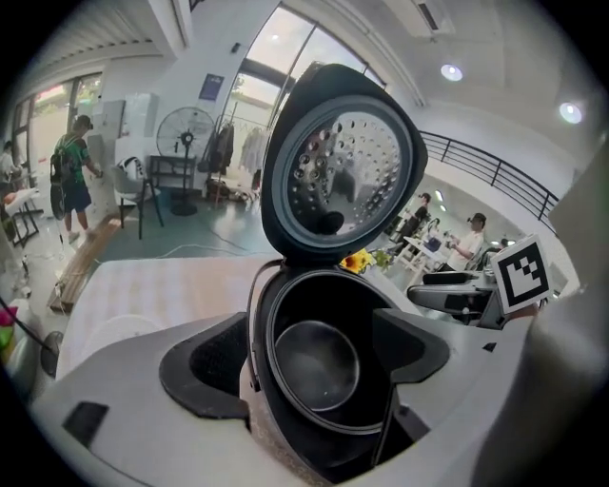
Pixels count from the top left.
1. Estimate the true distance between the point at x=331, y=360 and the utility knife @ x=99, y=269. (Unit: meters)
Not in view.
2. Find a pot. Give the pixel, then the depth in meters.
x=314, y=366, 0.239 m
